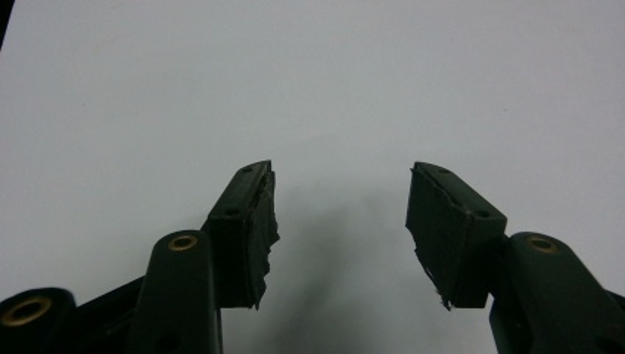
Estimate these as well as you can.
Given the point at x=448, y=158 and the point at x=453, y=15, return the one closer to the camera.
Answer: point at x=448, y=158
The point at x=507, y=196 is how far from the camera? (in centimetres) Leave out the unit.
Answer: 15.3
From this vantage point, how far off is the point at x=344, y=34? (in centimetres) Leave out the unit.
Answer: 22.3
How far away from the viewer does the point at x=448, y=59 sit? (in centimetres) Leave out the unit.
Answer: 20.7
